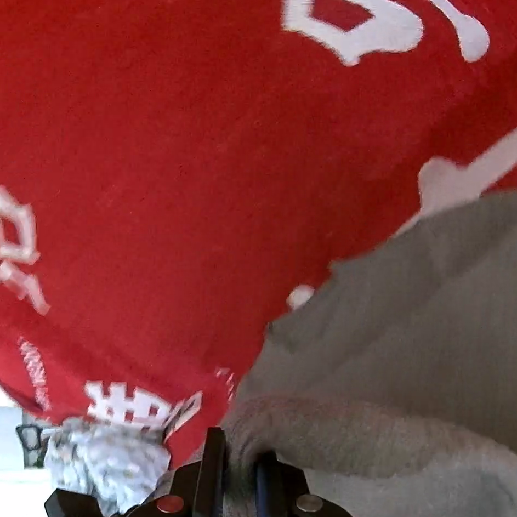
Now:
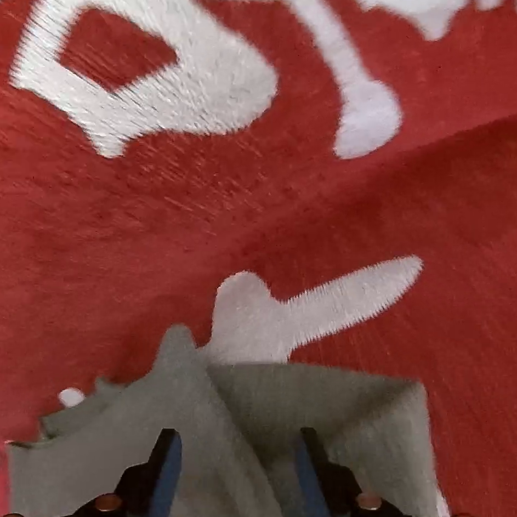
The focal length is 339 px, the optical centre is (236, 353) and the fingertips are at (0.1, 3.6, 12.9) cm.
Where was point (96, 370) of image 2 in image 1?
[328, 259]
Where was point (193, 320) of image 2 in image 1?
[405, 200]
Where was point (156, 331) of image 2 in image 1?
[379, 216]
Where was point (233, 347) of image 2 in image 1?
[439, 207]
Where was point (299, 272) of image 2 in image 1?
[469, 147]
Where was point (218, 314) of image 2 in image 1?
[424, 189]
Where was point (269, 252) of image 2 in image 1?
[445, 139]
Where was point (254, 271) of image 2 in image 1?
[440, 154]
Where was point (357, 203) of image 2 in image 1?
[487, 93]
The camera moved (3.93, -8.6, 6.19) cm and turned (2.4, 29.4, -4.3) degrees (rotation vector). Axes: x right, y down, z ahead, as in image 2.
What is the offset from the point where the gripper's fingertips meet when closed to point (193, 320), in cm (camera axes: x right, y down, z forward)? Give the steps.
In image 1: (405, 200)
Lens distortion: too large to triangulate
Depth ≈ 20.8 cm
Right of the camera = (x - centre x) · depth / focal length = (193 - 236) · 20.8 / 339 = -2.6 cm
Down from the camera = (y - centre y) · depth / focal length = (320 - 353) · 20.8 / 339 = -2.0 cm
From the fingertips = (right, down, depth) - fingertips = (-2.6, -2.0, 20.8) - (0.1, 3.6, 12.9) = (-2.7, -5.6, 7.9) cm
Between the fingers? no
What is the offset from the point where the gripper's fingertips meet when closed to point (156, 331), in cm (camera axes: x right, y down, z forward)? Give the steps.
In image 1: (379, 216)
Lens distortion: too large to triangulate
Depth ≈ 21.8 cm
Right of the camera = (x - centre x) · depth / focal length = (156 - 236) · 21.8 / 339 = -5.1 cm
Down from the camera = (y - centre y) · depth / focal length = (331 - 353) · 21.8 / 339 = -1.4 cm
From the fingertips = (right, down, depth) - fingertips = (-5.1, -1.4, 21.8) - (0.1, 3.6, 12.9) = (-5.2, -5.0, 8.9) cm
Between the fingers? no
